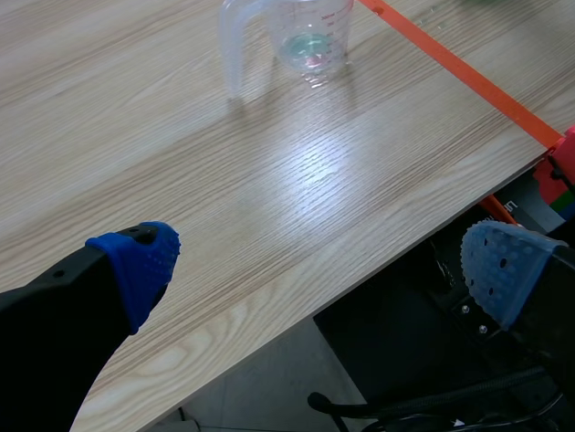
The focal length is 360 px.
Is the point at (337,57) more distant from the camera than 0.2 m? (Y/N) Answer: Y
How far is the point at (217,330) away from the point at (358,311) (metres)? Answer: 0.268
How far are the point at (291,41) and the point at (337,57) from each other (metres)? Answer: 0.052
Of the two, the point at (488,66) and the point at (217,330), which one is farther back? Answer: point at (488,66)
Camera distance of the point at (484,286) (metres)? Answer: 0.098
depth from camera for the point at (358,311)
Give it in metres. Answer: 0.477
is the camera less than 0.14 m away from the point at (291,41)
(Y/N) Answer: N
